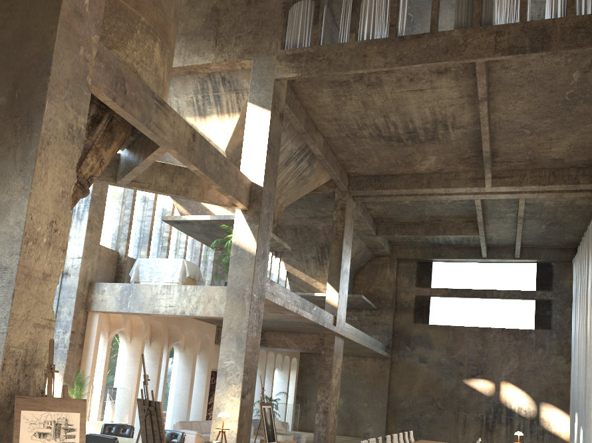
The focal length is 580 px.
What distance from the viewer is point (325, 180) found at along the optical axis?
2030 cm

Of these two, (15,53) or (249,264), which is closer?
(15,53)

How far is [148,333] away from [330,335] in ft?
19.4

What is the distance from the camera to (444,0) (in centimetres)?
1837

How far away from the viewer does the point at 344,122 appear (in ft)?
55.3

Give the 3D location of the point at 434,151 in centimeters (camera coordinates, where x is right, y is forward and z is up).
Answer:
(417, 1803, 208)

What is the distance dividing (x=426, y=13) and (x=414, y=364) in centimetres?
1542

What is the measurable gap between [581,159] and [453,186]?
3.75 metres

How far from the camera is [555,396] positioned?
24625 mm

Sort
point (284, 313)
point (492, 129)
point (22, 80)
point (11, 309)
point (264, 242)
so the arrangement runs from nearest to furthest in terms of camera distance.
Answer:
1. point (11, 309)
2. point (22, 80)
3. point (264, 242)
4. point (284, 313)
5. point (492, 129)

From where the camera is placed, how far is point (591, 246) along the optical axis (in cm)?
2021

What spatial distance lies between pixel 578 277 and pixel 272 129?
15.8 m

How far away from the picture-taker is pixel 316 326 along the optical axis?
17.4 metres

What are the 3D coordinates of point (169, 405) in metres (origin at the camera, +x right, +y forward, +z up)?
(-12.47, 55.54, -17.97)

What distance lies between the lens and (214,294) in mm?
13182

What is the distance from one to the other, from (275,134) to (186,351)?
8316mm

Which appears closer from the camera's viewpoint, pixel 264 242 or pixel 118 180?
pixel 118 180

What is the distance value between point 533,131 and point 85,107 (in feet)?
42.3

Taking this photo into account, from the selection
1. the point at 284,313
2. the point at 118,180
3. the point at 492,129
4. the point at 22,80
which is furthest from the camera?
the point at 492,129

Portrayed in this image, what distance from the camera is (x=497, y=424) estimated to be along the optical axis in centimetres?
2503

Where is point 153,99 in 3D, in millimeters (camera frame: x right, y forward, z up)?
(-2269, 9759, 1927)

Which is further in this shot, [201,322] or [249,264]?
[201,322]

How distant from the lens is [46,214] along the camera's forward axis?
6225 mm
